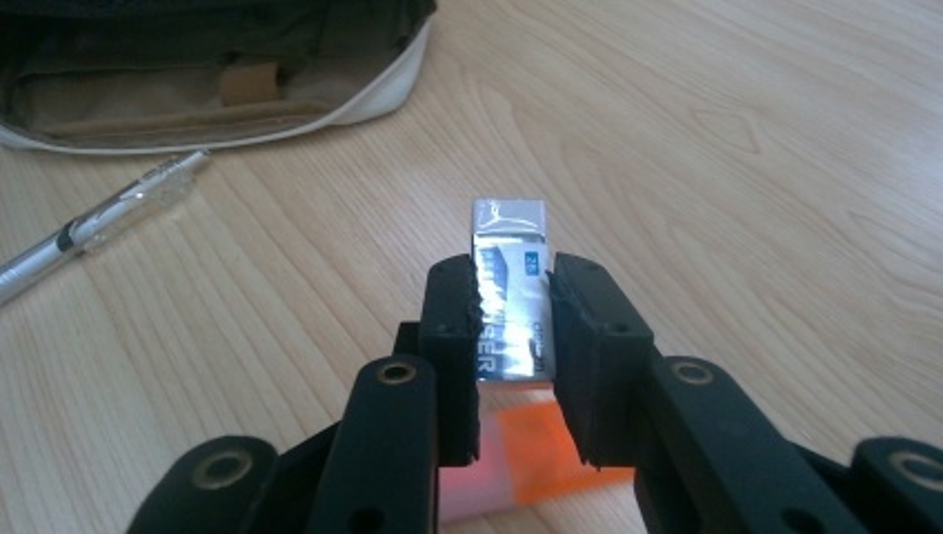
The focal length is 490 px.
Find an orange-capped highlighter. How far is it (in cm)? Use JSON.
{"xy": [528, 470], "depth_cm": 12.5}
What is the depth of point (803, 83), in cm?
19.9
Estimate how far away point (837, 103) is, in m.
0.19
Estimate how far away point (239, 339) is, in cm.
16.8
